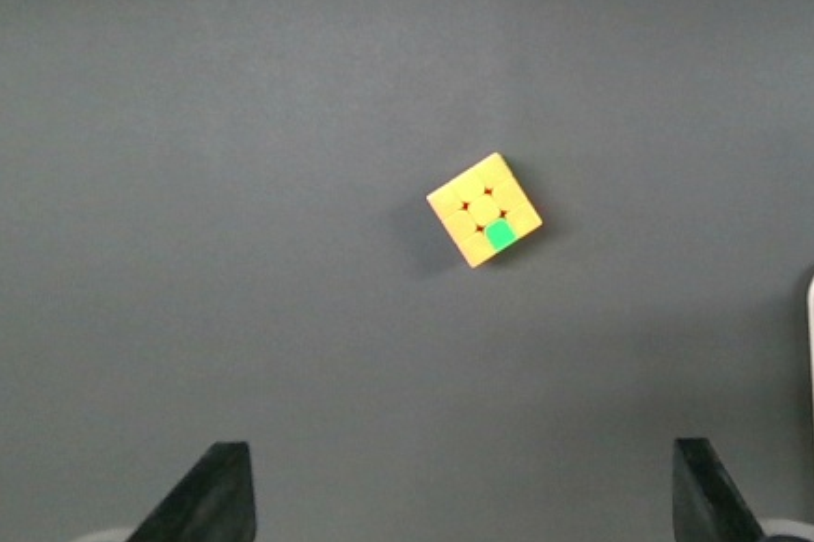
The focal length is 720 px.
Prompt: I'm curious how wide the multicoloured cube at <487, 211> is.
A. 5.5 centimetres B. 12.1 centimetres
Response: A

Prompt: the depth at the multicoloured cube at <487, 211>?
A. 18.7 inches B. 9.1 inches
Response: A

